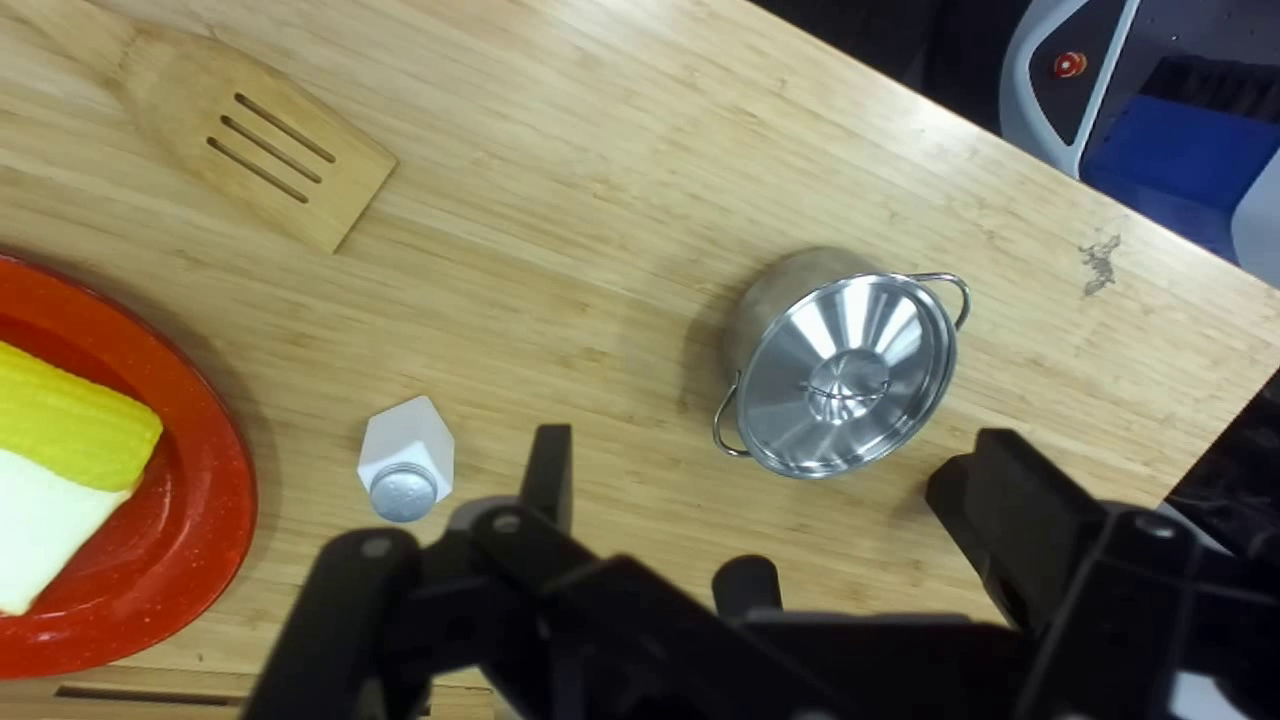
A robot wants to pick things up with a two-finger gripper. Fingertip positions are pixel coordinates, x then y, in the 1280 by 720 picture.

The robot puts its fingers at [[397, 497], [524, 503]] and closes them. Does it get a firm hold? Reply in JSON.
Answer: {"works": false, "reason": "slips"}

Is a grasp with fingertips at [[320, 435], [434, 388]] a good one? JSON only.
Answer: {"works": false, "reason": "slips"}

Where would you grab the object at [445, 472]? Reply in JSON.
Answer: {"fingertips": [[338, 455], [474, 462]]}

